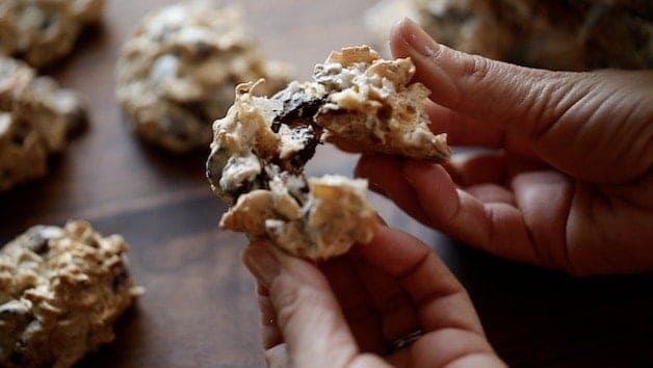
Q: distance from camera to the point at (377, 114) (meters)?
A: 0.366 m.
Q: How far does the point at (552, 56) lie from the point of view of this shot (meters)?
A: 0.497 m.
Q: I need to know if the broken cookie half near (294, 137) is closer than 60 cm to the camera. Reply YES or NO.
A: YES.
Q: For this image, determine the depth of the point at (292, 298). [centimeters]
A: 35.8 cm.
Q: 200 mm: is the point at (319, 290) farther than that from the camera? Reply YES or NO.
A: YES.
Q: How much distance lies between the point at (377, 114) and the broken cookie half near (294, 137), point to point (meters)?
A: 0.027 m.
